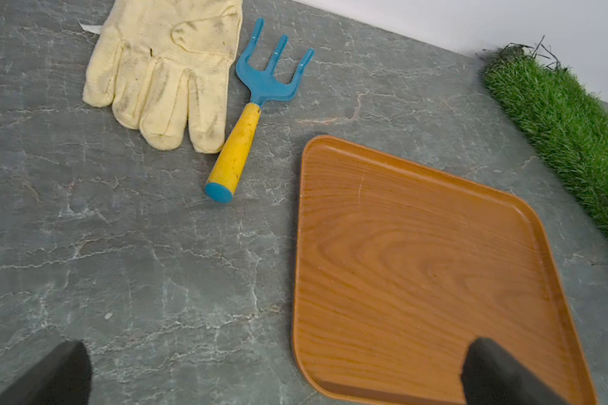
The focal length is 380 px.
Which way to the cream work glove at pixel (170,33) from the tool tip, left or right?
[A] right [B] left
B
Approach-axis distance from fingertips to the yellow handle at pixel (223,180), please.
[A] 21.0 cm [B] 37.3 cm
A
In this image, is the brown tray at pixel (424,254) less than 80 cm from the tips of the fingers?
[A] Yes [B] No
A
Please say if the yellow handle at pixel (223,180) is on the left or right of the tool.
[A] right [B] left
B
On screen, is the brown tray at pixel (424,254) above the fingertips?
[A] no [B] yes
B
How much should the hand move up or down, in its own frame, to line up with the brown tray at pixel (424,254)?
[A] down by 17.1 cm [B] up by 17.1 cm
A
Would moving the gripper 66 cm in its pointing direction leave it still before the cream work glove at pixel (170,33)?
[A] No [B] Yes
A
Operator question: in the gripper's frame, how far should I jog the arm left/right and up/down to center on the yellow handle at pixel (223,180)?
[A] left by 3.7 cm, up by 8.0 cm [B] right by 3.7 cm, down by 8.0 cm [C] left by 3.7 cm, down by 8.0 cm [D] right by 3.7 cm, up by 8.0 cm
C
